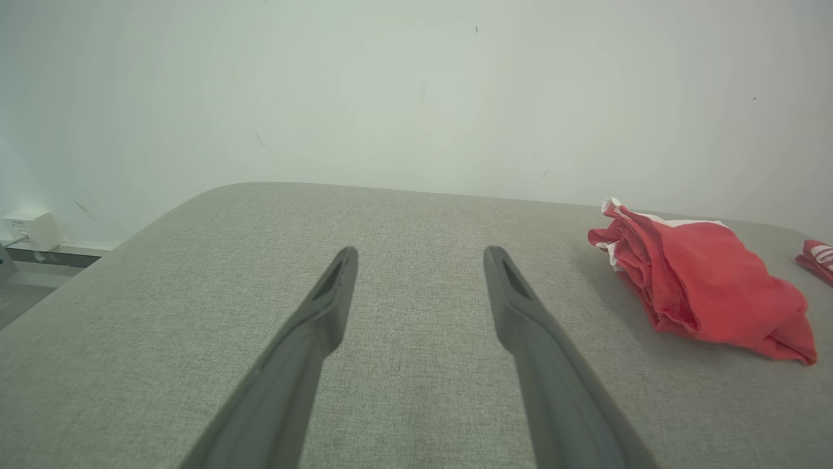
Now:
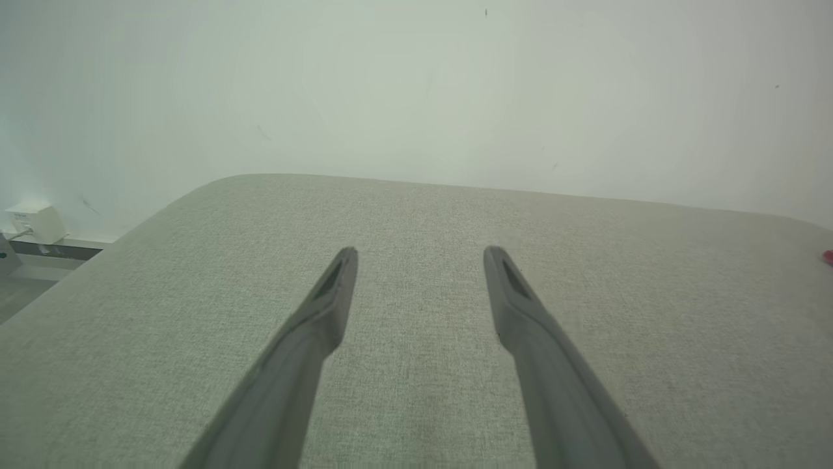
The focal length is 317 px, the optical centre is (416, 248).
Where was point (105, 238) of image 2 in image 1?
[102, 245]
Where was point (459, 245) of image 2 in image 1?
[449, 249]
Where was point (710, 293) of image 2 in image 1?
hidden
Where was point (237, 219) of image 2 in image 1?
[237, 224]
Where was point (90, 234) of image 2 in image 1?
[87, 241]
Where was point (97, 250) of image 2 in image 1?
[95, 257]
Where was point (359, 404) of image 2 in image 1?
[354, 393]
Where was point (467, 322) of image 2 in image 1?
[455, 319]
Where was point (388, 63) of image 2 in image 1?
[383, 77]
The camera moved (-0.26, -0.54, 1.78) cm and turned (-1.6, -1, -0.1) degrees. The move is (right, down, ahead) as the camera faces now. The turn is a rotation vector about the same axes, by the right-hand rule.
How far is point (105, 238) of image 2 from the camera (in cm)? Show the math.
In image 1: (102, 245)
Lens distortion: too large to triangulate
Depth ≈ 75.7 cm
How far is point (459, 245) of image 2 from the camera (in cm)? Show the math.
In image 1: (449, 249)
Lens distortion: small
Without the rotation = (449, 249) rotated by (1.6, 1, 0.1) degrees = (455, 240)
Parallax in y = 240 - 245 = -5 px, too small to triangulate
Depth ≈ 31.8 cm
